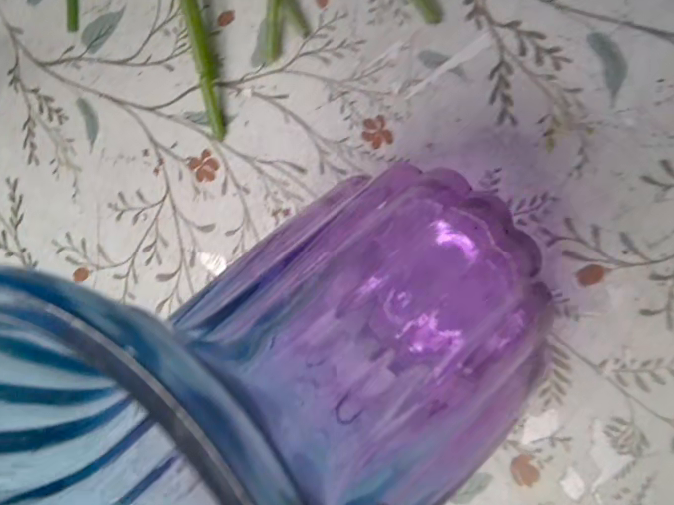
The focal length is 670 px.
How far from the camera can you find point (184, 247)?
1.084ft

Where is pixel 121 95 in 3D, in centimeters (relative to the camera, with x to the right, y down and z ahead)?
(-11.0, -7.6, 33.2)

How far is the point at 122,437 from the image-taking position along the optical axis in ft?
0.459

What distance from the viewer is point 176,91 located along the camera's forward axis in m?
0.321

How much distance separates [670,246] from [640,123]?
45mm

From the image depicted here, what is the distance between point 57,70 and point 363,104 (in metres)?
0.170

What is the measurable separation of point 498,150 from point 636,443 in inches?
4.64

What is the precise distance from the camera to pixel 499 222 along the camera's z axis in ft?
0.896

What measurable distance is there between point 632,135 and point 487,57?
0.062 meters

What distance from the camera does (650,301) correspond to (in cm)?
26.2

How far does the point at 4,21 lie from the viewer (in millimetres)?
351

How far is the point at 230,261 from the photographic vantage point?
0.323 metres

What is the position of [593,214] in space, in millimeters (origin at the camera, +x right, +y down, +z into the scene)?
(100, -16, 264)

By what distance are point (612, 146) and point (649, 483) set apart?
0.399 ft

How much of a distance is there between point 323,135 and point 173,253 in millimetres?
96

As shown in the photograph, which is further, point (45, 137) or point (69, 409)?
point (45, 137)

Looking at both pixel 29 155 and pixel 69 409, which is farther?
pixel 29 155

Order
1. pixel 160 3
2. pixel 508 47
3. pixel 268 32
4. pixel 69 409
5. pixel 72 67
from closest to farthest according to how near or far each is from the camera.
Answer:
pixel 69 409 < pixel 508 47 < pixel 268 32 < pixel 160 3 < pixel 72 67

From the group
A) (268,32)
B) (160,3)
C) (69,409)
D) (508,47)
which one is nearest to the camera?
(69,409)

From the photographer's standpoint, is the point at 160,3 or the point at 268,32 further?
the point at 160,3

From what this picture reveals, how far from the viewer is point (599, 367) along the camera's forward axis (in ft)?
0.891

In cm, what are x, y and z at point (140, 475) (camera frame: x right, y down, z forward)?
(-4.1, 4.2, 14.4)

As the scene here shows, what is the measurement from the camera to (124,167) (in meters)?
0.336
